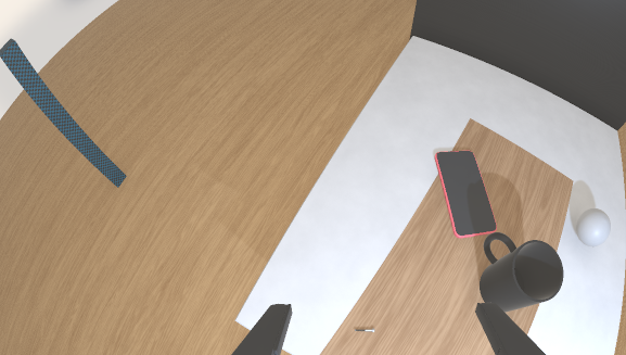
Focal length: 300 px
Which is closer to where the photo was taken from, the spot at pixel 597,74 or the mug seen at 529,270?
The mug seen at 529,270.

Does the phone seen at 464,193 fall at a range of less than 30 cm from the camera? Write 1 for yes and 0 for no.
0

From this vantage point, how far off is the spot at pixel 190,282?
118.9 cm.

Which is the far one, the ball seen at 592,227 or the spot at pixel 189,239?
The spot at pixel 189,239.

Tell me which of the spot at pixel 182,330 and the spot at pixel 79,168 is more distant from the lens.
The spot at pixel 79,168.

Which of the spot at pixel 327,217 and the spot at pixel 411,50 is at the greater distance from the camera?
The spot at pixel 411,50.

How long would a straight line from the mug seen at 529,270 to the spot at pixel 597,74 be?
50.9 cm.

